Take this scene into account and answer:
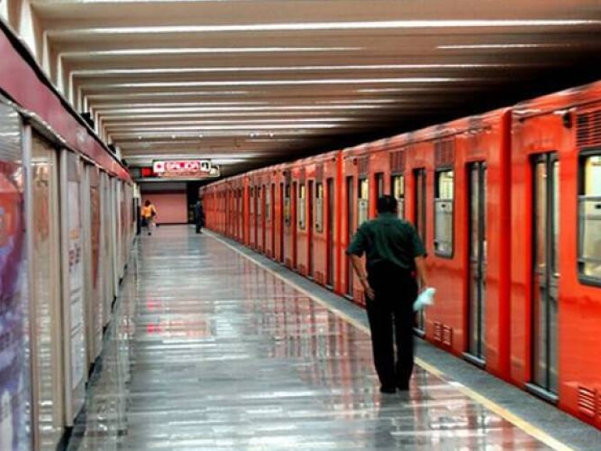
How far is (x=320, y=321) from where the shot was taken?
1202cm

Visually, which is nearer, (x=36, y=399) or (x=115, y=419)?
(x=36, y=399)

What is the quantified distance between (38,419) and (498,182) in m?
4.74

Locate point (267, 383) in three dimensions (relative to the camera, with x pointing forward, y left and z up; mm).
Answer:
(7907, 285, -1380)

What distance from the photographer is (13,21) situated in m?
5.96

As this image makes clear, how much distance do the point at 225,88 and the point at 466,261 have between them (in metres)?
4.44

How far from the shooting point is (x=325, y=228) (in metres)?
16.6

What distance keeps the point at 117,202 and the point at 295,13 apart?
9197 mm

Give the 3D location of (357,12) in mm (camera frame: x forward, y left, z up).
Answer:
(7276, -454, 1704)

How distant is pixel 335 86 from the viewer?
1212cm

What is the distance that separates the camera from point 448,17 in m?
7.56

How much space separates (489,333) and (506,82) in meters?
5.14

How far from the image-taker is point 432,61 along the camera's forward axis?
32.8 ft

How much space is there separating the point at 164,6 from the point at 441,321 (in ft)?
15.1

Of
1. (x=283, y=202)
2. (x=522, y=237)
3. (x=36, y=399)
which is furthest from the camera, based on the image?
(x=283, y=202)

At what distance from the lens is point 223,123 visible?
17.8 m

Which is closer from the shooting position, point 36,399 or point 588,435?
point 36,399

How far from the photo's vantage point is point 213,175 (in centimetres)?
3378

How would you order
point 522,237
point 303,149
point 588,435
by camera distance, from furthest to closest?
point 303,149 > point 522,237 > point 588,435

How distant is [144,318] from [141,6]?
252 inches

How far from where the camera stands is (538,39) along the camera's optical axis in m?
8.86

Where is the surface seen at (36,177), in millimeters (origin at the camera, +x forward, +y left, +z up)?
(4736, 1401, 253)

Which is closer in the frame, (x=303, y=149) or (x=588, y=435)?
(x=588, y=435)
